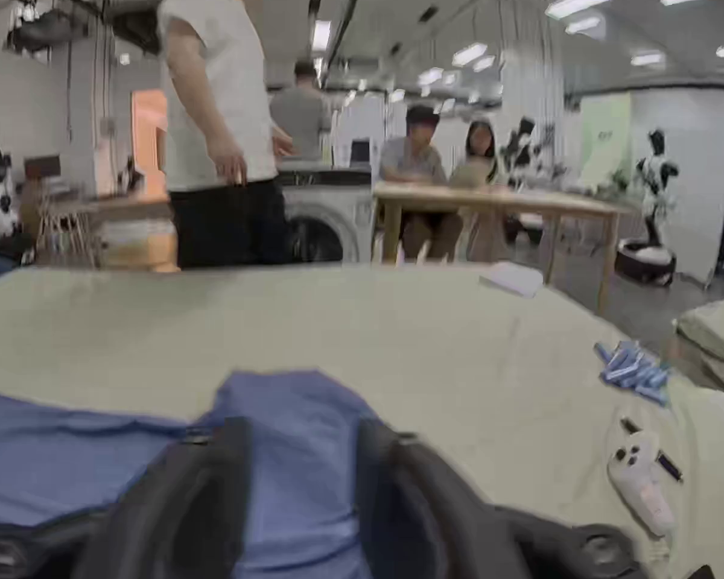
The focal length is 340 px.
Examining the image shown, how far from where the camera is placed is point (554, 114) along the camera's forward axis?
5.374 metres

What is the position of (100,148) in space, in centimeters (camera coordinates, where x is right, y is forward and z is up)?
(-445.0, 439.4, 245.5)

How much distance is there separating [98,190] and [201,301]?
5875mm

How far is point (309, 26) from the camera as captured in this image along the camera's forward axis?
6.440 metres

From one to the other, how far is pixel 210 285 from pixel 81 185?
230.13 inches

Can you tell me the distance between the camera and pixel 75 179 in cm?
422.8

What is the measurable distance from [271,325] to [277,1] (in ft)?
28.702

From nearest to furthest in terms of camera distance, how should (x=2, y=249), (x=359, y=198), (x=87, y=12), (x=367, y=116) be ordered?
1. (x=359, y=198)
2. (x=2, y=249)
3. (x=87, y=12)
4. (x=367, y=116)

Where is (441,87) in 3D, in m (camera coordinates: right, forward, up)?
(2.124, 7.345, 4.826)

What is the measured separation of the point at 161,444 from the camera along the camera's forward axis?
29.9 cm

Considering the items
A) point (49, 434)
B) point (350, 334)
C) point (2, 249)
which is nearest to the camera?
point (49, 434)

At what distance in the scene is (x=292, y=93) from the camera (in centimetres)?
200.5

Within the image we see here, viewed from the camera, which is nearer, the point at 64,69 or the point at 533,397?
the point at 533,397

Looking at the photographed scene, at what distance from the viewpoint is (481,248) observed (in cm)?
229.0

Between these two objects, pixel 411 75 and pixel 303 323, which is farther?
pixel 411 75

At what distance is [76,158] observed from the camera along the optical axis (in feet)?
13.561

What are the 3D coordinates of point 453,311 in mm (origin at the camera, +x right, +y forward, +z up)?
(194, 715, -47)

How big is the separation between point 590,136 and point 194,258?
5394 mm

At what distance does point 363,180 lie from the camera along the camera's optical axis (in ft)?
4.514

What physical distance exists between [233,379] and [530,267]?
3531 millimetres

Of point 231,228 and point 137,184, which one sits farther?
point 137,184

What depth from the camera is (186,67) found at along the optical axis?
2.229 feet

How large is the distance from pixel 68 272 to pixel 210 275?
0.511 metres
